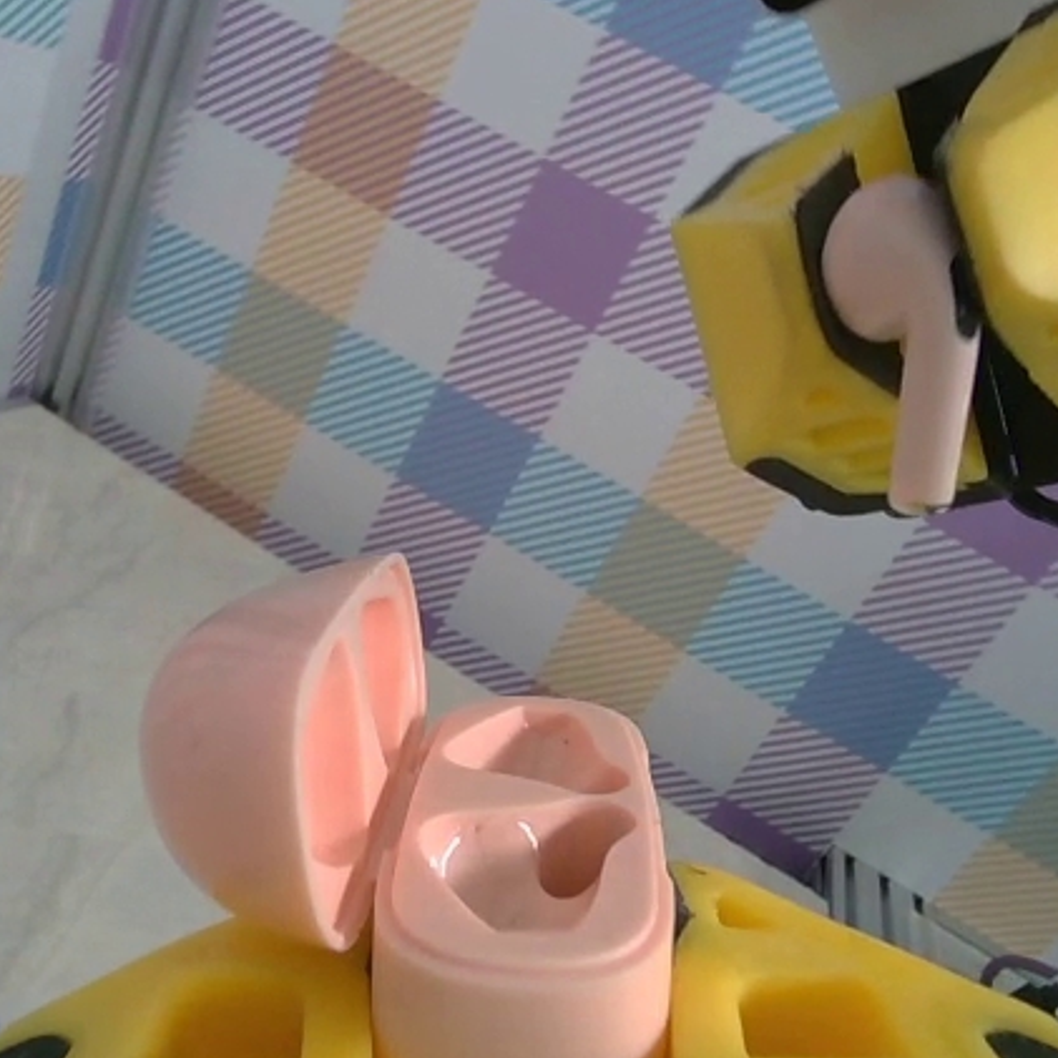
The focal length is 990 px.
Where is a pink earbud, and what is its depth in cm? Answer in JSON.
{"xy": [903, 305], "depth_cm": 9.4}
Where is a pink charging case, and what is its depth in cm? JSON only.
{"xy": [526, 958], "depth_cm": 5.8}
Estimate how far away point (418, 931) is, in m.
0.060
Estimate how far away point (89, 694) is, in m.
0.535
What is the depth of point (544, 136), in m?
0.679
